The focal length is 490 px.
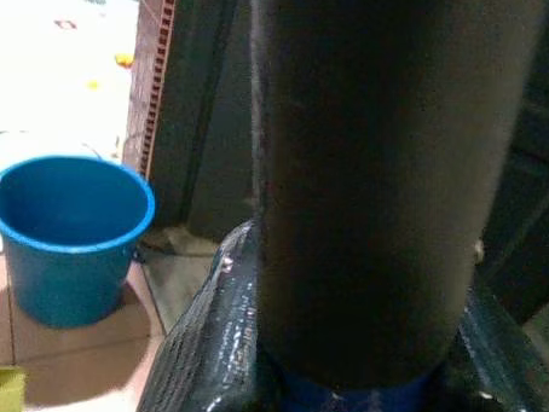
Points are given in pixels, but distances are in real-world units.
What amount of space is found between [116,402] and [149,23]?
0.708 m

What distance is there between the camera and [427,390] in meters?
0.062

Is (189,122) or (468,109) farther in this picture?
(189,122)

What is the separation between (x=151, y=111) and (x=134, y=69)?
139mm

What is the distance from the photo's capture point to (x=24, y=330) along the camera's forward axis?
3.130 feet

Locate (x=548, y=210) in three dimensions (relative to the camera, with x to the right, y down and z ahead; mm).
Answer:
(537, 9, 948)

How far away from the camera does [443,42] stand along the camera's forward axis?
0.195 ft

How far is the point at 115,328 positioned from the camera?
0.998 metres

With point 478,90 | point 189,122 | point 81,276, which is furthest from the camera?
point 189,122

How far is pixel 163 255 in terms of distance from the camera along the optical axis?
1.175 metres

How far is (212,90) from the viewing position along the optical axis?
99.8cm

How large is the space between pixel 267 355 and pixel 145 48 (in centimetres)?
102.7

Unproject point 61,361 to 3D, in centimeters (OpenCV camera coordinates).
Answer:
(-39.2, 28.7, 92.0)

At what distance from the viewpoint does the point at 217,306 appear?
0.065 meters

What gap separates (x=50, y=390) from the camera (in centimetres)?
87.6

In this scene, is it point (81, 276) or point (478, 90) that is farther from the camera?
point (81, 276)

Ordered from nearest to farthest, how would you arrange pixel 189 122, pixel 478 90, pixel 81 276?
pixel 478 90 < pixel 81 276 < pixel 189 122

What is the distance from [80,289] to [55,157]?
259 mm

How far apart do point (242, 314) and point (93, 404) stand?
0.931m

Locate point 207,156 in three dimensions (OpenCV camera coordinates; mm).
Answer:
(-147, -109, 1089)

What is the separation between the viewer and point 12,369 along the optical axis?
74.4cm

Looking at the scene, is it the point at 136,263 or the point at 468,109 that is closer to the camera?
the point at 468,109

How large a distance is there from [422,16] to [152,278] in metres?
1.113
